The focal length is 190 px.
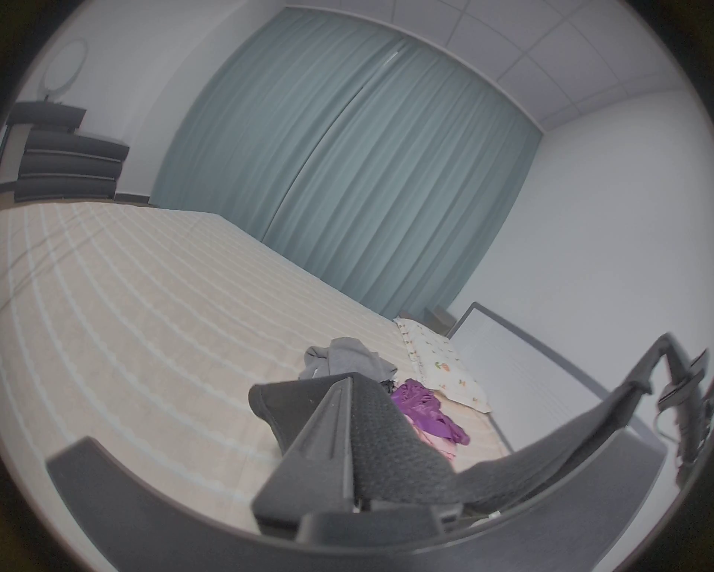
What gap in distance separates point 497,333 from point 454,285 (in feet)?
2.309

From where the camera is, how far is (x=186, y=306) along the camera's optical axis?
0.382 meters

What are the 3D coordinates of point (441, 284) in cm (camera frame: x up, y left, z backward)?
(1.0, -76.5, -163.7)

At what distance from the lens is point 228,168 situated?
1352 millimetres

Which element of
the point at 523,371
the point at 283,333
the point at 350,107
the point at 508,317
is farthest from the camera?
the point at 350,107

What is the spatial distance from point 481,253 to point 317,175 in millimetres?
1558

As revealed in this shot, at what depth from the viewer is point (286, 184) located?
4.589 ft

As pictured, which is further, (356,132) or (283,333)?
(356,132)

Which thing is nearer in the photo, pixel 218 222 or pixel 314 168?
pixel 218 222

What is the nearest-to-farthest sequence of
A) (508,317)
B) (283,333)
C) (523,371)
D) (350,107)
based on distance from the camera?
(283,333) < (523,371) < (508,317) < (350,107)

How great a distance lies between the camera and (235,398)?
288 millimetres

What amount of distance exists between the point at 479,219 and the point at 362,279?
1.168 metres

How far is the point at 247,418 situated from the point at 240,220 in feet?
5.437

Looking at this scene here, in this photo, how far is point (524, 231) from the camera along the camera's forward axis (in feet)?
3.796

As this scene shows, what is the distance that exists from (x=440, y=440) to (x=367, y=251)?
1.338 meters

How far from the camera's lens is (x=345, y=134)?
1.303 meters

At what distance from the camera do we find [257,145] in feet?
4.288

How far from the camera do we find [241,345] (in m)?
0.409

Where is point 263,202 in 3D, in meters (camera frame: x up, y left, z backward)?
(0.690, 0.770, -1.434)

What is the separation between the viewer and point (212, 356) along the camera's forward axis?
12.97 inches

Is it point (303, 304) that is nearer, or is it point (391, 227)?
point (303, 304)

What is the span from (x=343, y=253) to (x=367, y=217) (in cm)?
34.7

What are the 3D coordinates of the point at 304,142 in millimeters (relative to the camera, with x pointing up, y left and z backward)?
(1157, 425, -1312)
